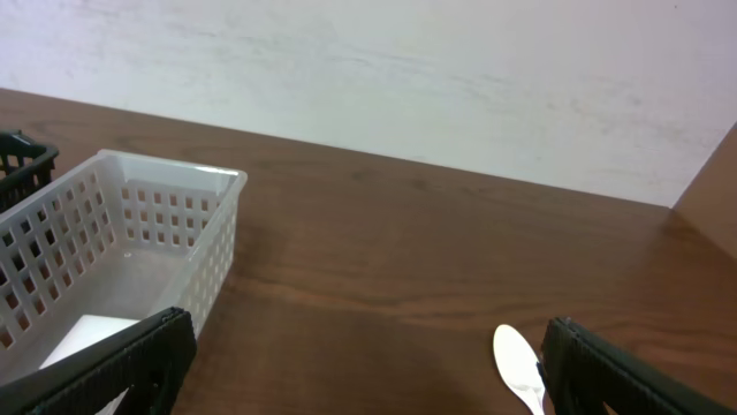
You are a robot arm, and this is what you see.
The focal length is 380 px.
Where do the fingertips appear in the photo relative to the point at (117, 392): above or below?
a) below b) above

b

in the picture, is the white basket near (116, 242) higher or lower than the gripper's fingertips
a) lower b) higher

b

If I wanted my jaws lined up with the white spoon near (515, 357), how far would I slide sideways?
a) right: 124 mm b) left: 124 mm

a

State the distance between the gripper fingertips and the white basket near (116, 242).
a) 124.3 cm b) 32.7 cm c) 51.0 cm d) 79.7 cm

b

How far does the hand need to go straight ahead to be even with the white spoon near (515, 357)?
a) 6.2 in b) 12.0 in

a

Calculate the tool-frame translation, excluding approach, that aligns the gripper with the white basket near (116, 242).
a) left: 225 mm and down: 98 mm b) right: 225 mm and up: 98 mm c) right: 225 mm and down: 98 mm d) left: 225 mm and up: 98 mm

a

